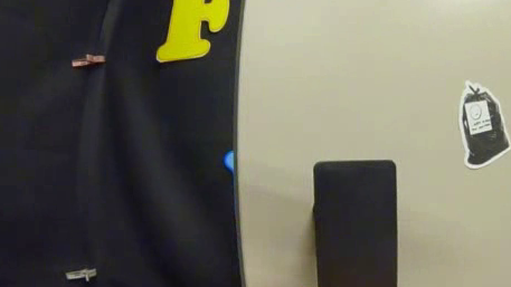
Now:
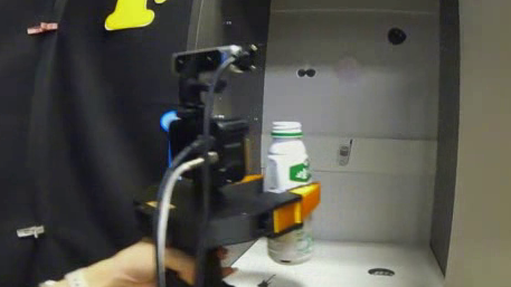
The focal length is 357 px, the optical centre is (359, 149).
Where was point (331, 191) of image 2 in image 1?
hidden
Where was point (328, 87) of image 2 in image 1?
hidden
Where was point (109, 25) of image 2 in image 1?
[160, 56]
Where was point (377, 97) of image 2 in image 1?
hidden
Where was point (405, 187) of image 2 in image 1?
hidden
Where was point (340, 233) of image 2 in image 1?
hidden
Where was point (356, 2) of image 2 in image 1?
hidden
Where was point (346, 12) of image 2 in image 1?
hidden
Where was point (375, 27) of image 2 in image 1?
hidden
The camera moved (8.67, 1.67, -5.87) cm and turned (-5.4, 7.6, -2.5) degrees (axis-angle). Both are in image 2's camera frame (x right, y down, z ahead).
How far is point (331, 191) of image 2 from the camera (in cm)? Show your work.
Same point in image 1: hidden, so can't triangulate
Depth by eye ≈ 67.4 cm
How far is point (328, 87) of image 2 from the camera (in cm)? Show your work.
Same point in image 1: hidden, so can't triangulate
Depth by eye ≈ 67.7 cm
